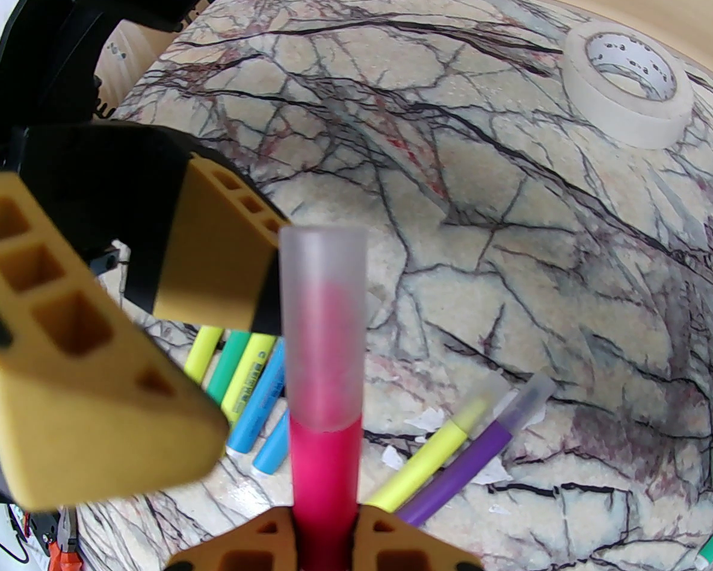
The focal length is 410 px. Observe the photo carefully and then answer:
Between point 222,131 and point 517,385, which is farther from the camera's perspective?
point 222,131

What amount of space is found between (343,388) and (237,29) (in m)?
0.514

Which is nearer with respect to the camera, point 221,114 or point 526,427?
point 526,427

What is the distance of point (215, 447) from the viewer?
0.180ft

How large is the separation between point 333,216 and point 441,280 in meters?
0.089

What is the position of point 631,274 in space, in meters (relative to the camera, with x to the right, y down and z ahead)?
(0.170, -0.008, 0.203)

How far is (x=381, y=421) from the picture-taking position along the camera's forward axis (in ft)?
0.737

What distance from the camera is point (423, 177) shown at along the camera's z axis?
0.878 ft

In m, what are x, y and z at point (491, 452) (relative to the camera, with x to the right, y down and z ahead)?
(0.072, 0.086, 0.190)

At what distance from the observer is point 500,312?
0.224 m

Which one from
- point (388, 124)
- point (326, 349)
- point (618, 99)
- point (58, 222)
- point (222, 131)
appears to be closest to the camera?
point (326, 349)

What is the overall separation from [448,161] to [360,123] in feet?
0.263

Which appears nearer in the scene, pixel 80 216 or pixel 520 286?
pixel 80 216

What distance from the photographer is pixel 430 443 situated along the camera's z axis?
20.3 cm

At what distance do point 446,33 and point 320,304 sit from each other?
0.352 m

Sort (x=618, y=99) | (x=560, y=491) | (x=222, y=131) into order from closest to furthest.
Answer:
(x=560, y=491), (x=618, y=99), (x=222, y=131)

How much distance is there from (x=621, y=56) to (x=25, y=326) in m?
0.387

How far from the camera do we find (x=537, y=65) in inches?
10.63

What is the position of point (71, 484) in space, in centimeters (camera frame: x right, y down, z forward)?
(-4.1, 2.9, 4.2)

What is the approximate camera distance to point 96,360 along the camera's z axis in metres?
0.044

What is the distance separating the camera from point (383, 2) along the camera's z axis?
1.159ft

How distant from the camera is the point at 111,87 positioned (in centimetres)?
49.3

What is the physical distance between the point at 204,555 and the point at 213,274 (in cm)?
8.2
